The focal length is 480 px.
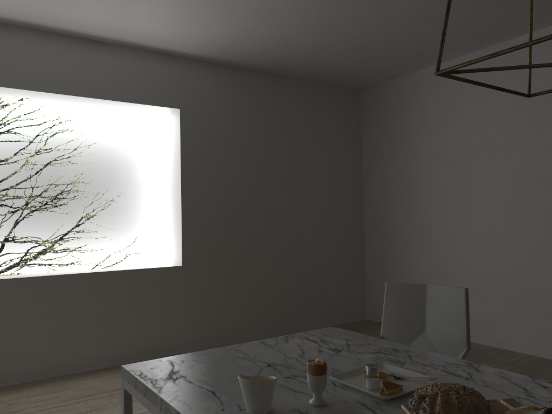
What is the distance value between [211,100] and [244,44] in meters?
0.59

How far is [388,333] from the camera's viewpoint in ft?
6.88

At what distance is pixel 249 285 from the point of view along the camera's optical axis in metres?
4.15

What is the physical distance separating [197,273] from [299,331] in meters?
1.19

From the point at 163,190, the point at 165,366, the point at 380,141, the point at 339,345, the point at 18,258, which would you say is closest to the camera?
the point at 165,366

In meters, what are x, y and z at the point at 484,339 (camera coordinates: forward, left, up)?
(3.82, -1.67, -1.06)

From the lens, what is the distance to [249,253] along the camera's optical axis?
4163 mm

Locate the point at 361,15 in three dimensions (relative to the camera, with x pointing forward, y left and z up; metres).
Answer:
(3.16, -0.57, 1.27)

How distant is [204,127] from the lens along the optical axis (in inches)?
156

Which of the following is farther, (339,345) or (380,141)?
(380,141)

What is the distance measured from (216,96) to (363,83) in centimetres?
155

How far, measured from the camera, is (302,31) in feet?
11.2

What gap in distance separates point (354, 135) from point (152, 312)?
266cm

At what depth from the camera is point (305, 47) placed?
373 cm

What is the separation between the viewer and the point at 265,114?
4310 mm

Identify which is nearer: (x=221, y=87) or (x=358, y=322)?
(x=221, y=87)

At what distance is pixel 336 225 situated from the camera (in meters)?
4.73

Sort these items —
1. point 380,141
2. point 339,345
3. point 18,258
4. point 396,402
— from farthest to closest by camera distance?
point 380,141 → point 18,258 → point 339,345 → point 396,402

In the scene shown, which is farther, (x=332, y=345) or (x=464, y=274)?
(x=464, y=274)

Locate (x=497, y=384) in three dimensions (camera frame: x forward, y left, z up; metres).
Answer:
(1.25, -0.58, -0.46)

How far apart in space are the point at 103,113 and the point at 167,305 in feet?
5.40

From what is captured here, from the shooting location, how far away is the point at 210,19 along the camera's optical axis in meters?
3.17

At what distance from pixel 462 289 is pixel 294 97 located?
9.77ft
